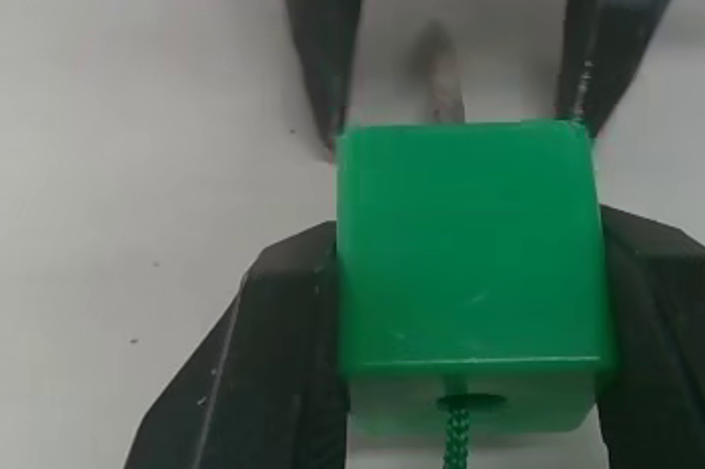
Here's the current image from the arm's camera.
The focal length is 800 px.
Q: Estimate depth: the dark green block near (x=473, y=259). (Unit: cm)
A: 8.2 cm
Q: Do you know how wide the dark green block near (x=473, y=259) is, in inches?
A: 1.1 in
